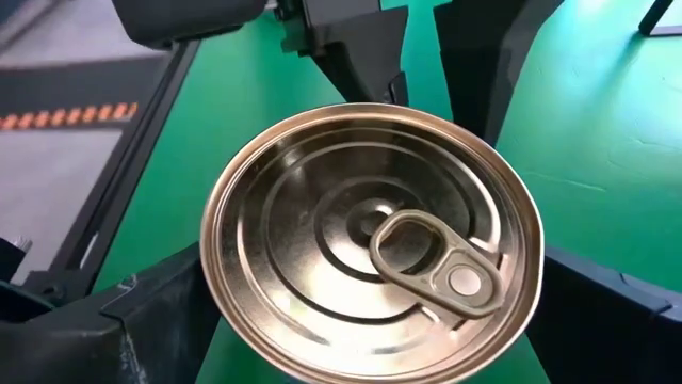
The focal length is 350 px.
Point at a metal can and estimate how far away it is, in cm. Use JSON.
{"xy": [406, 313], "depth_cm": 7.8}
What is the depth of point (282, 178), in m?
0.093
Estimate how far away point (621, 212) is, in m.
0.148
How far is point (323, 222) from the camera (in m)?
0.090
